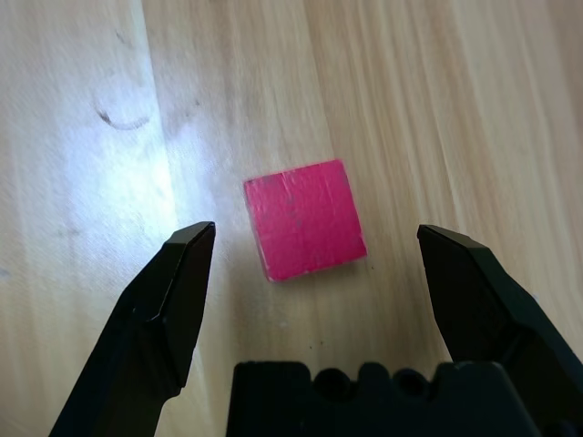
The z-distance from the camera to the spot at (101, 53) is 17.3 cm.
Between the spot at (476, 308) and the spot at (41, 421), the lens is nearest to the spot at (476, 308).
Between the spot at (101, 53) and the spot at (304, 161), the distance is 11.2 cm.
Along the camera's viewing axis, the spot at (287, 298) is 17.0 cm out.
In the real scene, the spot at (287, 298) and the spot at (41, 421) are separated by 11.7 cm, point to point.
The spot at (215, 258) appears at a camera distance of 16.9 cm.
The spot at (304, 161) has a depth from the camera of 17.9 cm.
